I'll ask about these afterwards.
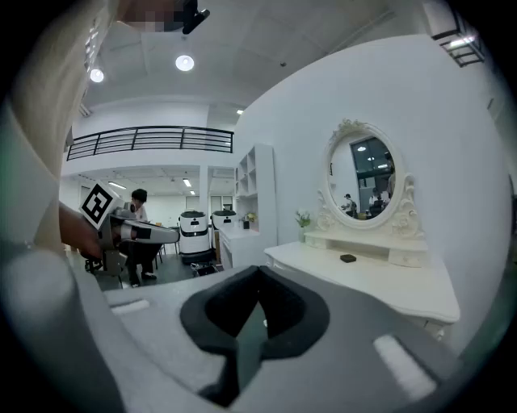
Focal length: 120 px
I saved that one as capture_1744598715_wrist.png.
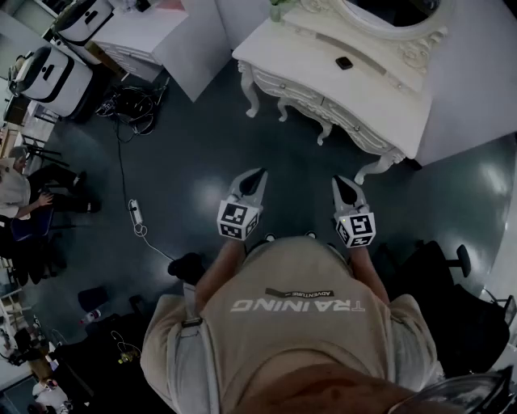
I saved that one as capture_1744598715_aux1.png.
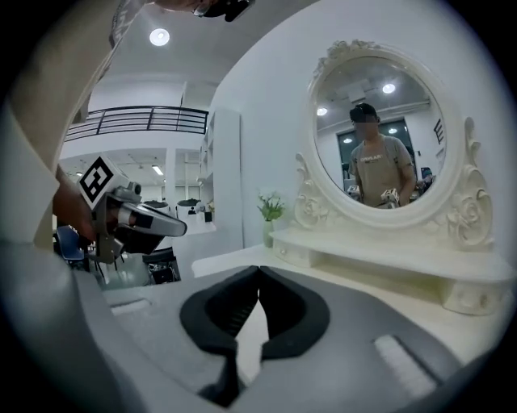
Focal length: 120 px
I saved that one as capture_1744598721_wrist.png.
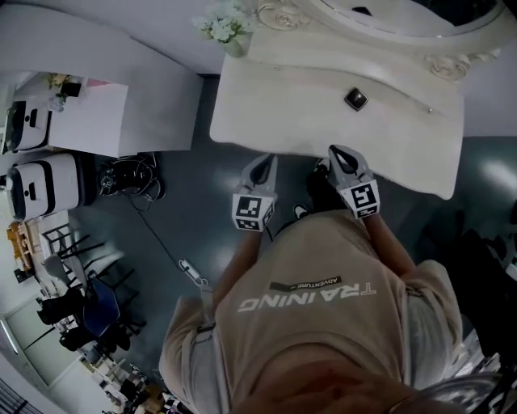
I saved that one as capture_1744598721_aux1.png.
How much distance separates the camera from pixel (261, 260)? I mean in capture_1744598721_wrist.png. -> 0.448 meters
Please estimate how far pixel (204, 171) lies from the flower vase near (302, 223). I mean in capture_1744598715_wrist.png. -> 3.194 meters
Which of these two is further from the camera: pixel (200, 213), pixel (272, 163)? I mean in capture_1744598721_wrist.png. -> pixel (200, 213)
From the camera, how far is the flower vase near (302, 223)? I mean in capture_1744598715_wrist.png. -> 0.968 meters
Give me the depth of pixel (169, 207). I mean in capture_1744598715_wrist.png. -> 4.469 meters
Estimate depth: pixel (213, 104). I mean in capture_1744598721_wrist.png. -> 2.338 meters
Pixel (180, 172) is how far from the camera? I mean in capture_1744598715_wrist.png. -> 3.910 meters
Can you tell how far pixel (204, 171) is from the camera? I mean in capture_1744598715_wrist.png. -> 3.253 meters
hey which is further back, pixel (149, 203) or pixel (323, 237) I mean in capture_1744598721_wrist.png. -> pixel (149, 203)
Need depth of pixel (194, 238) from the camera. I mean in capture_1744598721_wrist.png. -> 0.921 meters
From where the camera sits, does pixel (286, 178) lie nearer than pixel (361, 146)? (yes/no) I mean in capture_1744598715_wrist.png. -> no
